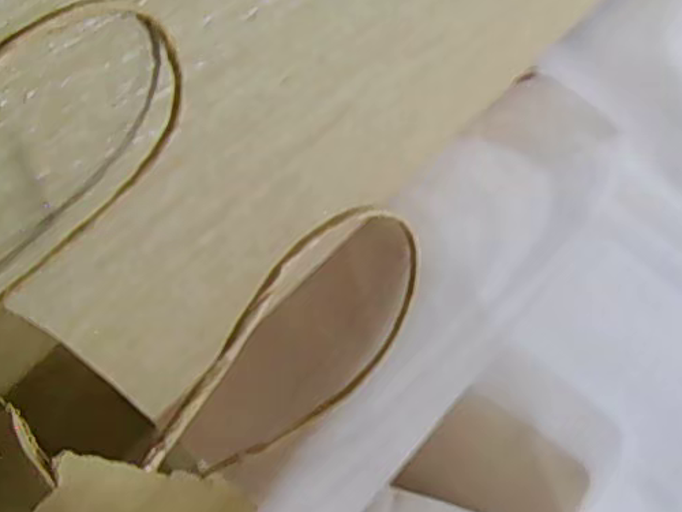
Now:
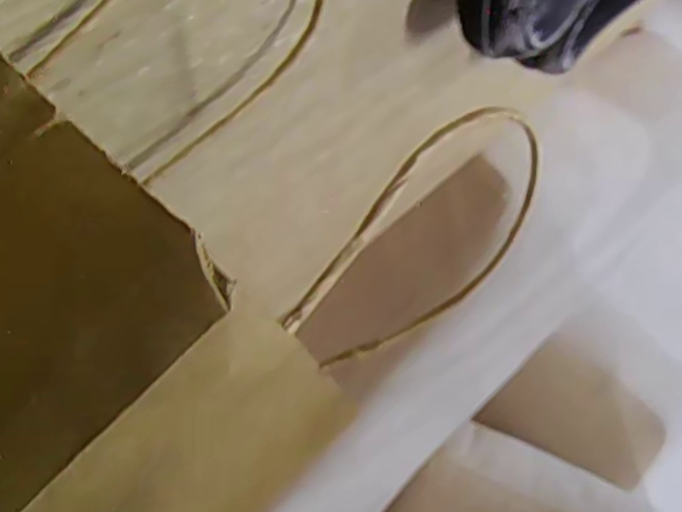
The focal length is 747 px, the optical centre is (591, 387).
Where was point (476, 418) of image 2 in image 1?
[395, 483]
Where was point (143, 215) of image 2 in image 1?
out of view
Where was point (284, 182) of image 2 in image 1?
[163, 270]
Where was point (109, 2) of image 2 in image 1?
out of view
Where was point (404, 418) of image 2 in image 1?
[319, 490]
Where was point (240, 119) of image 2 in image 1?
[103, 218]
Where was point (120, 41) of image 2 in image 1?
out of view
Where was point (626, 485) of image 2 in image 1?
out of view
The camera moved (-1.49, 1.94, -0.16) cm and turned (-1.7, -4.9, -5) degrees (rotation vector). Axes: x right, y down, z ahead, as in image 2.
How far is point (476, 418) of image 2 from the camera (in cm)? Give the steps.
Same point in image 1: (395, 483)
Lens distortion: small
With the camera's turn undone = (395, 483) rotated by (1.7, 4.9, 5) degrees = (456, 445)
Shift in y = 445 - 418 = 27 px
Pixels from centre = 445 - 387 = 58 px
Depth = (focal length * move down - pixels from centre * move ahead) / shift = (747 * 1.94 - 58 * (-0.16)) / 27 = (1449.18 - (-9.28)) / 27 = 1458.46 / 27 = 54.0 cm
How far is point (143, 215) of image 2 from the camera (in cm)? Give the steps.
Same point in image 1: out of view, so can't triangulate
Estimated depth ~ 13.6 cm
